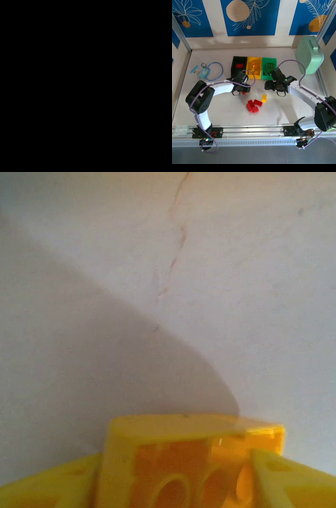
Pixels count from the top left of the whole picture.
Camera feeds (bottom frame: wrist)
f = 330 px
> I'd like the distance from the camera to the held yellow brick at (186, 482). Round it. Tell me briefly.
Estimated at 0.08 m.
